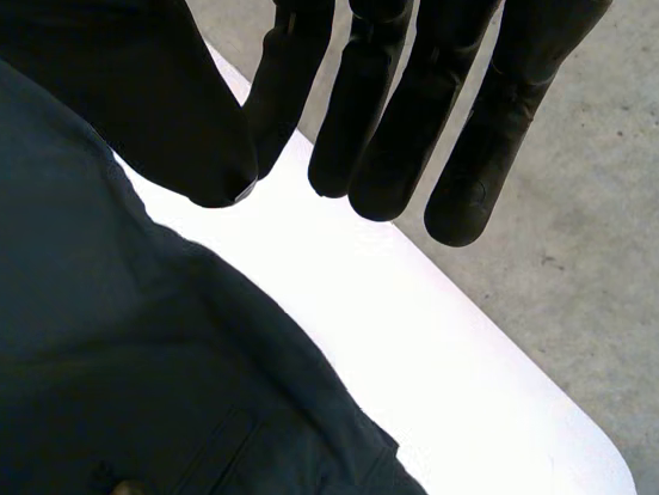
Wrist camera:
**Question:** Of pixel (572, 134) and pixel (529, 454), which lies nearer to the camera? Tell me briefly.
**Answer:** The nearer one is pixel (529, 454).

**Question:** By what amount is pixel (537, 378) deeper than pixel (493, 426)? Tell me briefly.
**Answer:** Around 15.7 centimeters, I think.

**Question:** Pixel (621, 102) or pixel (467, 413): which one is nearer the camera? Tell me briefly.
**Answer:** Going with pixel (467, 413).

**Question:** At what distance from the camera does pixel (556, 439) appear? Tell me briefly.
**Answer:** It's about 50.1 centimeters away.

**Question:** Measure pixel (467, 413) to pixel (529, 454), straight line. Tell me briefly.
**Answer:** My estimate is 7.8 centimeters.

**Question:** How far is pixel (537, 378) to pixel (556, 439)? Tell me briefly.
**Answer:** Estimated: 10.1 centimeters.

